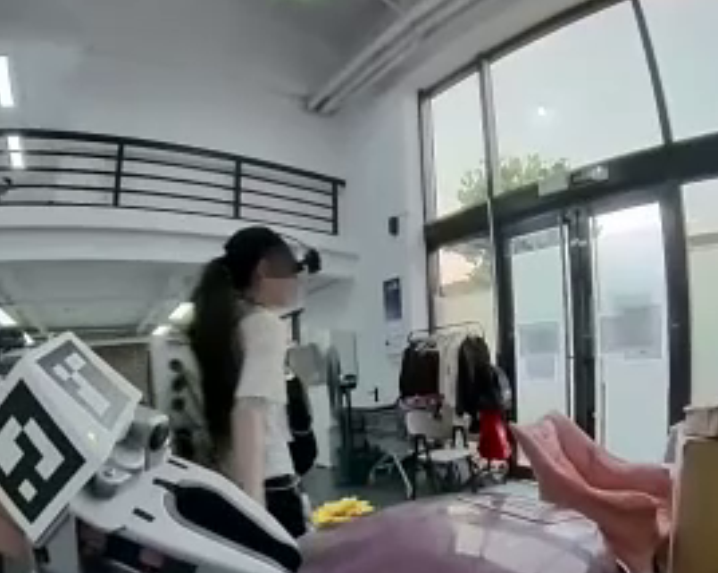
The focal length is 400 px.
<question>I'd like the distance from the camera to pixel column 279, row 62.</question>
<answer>5.56 metres</answer>
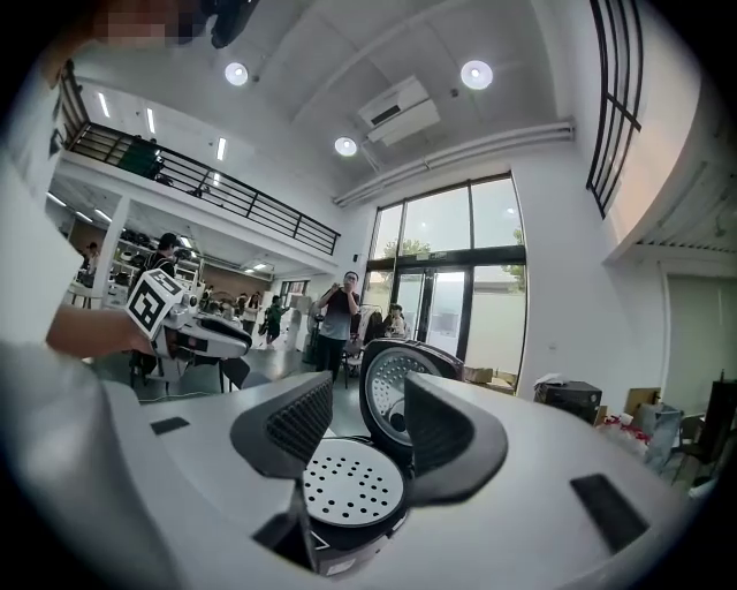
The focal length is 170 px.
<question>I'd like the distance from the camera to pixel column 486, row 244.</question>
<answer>2.84 metres</answer>
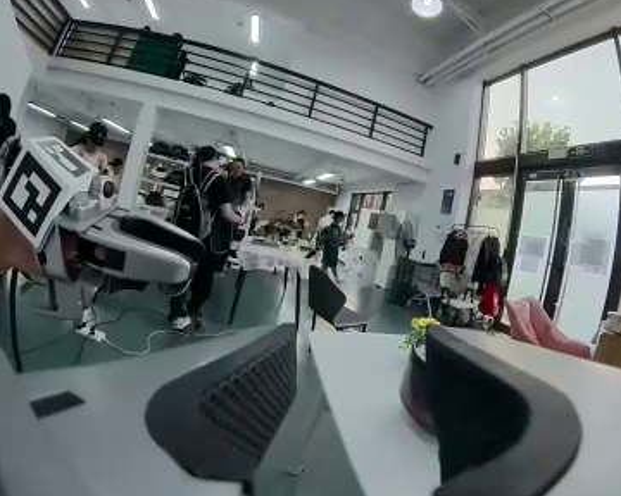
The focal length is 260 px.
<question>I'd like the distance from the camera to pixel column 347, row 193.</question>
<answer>7.74 metres</answer>
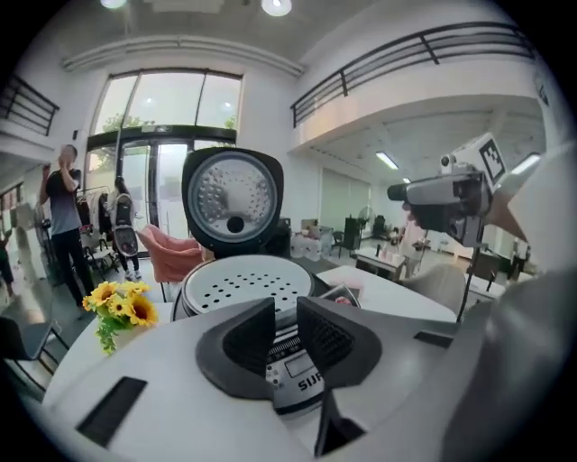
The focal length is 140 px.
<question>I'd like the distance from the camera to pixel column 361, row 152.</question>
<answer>3.15 metres</answer>
